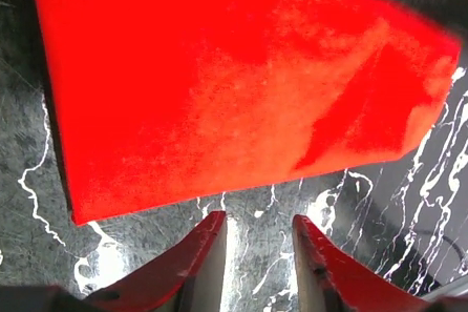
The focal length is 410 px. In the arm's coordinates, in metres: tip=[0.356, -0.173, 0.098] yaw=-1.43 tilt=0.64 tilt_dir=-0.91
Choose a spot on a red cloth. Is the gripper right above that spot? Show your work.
Red cloth: pixel (227, 55)
Going straight down, the gripper lands at: (182, 142)
Error right in the picture ≈ 0.025 m
Error up in the picture ≈ 0.039 m
Picture right, in the arm's axes = (cos(yaw), sin(yaw)) = (cos(-1.43), sin(-1.43)) = (0.140, -0.990)
Picture up, in the arm's axes = (-sin(yaw), cos(yaw)) = (0.990, 0.140)
Move = error right · picture right + error up · picture up = 0.025 · (0.140, -0.990) + 0.039 · (0.990, 0.140) = (0.042, -0.019) m
Goal = tip + move = (0.356, -0.173) + (0.042, -0.019) = (0.398, -0.192) m
Distance to move = √(0.042² + (-0.019)²) = 0.046 m
Lined up (within 0.02 m)? 0.046 ≥ 0.02, so no
